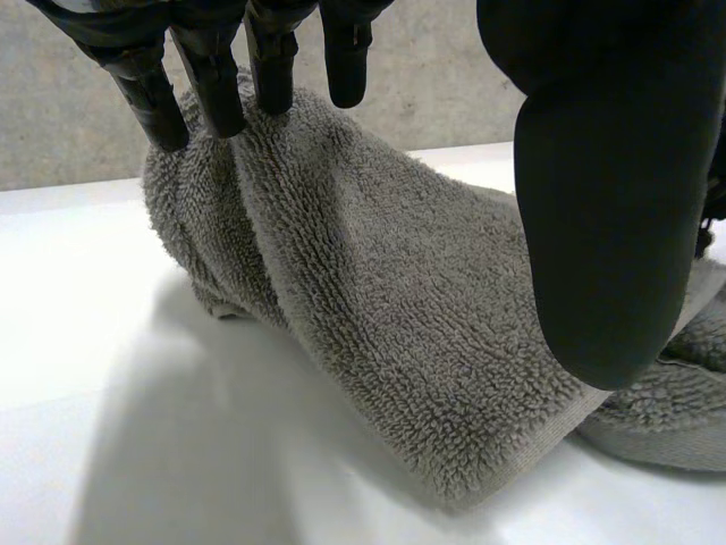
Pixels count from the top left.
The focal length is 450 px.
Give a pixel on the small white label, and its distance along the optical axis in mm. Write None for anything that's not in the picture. None
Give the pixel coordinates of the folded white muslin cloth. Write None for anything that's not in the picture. None
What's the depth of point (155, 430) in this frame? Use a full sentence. Seen from the camera, point (155, 430) lies at a depth of 302 millimetres.
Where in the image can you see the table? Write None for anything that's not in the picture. (114, 340)
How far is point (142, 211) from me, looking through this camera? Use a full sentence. The camera is separated from point (142, 211) by 552 millimetres.
